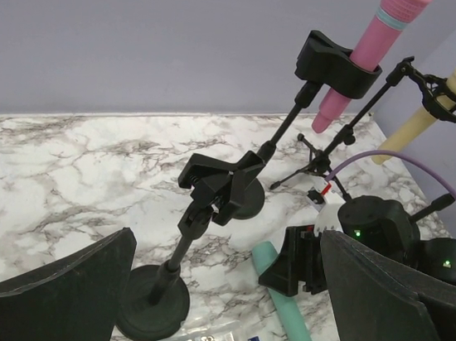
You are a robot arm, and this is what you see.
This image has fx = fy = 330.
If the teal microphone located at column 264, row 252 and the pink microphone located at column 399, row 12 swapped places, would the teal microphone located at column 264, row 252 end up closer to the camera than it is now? yes
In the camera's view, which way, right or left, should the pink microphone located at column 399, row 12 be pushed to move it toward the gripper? left
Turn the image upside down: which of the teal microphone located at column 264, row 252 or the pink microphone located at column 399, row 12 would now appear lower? the pink microphone
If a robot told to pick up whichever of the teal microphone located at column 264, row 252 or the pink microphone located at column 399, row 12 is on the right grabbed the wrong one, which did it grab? the teal microphone
